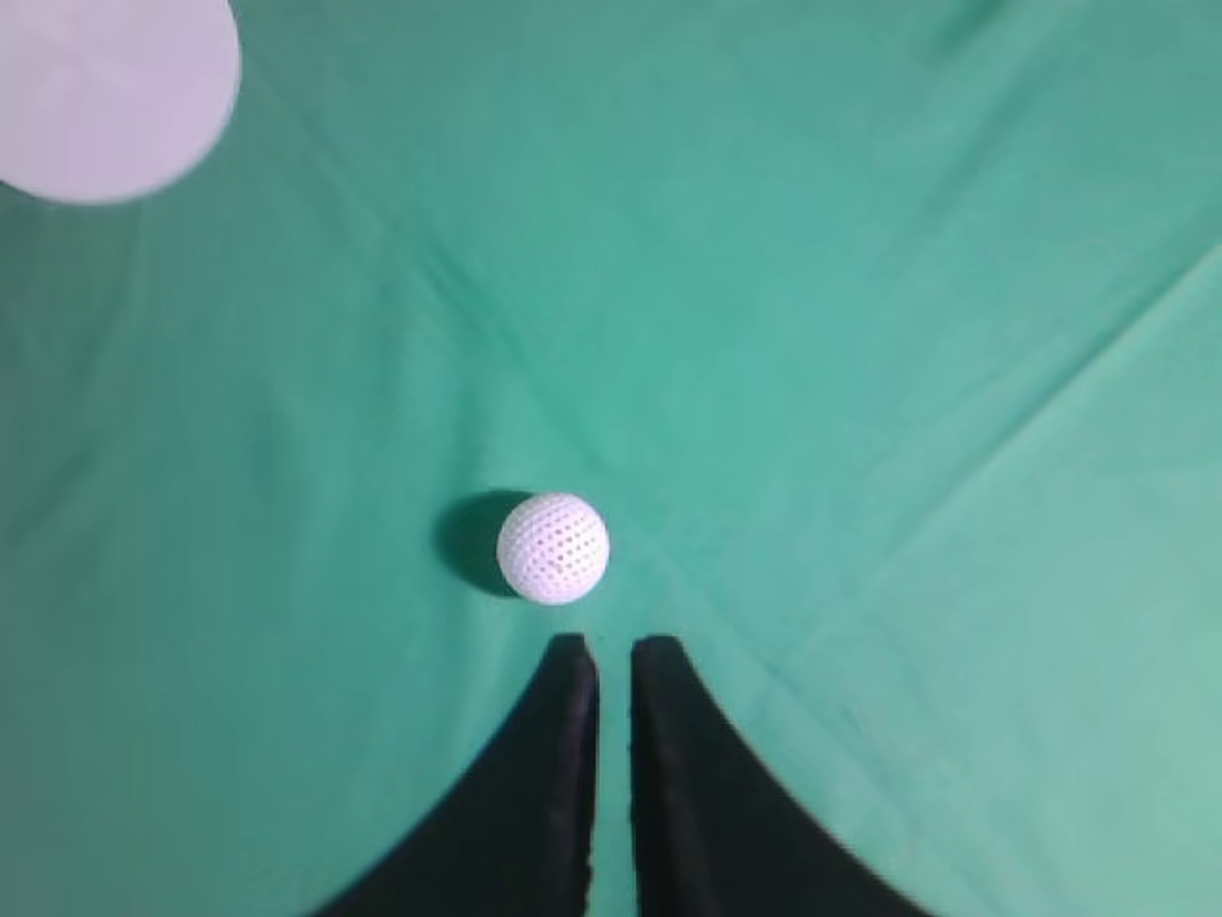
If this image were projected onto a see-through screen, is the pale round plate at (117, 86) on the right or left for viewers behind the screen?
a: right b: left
a
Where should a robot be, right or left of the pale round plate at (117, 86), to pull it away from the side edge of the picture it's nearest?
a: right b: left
a
